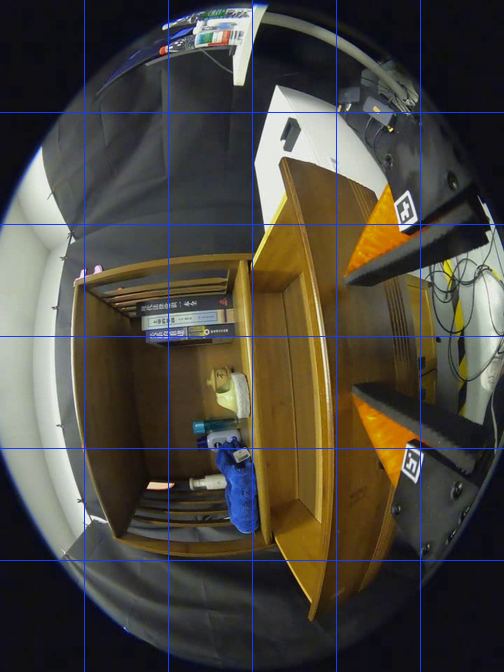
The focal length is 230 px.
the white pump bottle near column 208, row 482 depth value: 0.56 m
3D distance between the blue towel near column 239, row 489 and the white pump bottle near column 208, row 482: 0.27 m
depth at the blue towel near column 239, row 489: 0.36 m
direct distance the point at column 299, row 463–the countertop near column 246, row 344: 0.30 m
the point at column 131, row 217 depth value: 1.06 m
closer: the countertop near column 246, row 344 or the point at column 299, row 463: The countertop near column 246, row 344
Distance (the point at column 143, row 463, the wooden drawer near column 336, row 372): 0.78 m
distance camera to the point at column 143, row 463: 0.60 m
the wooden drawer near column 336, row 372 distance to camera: 0.13 m
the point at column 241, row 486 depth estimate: 0.37 m
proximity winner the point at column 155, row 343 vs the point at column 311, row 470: The point at column 311, row 470
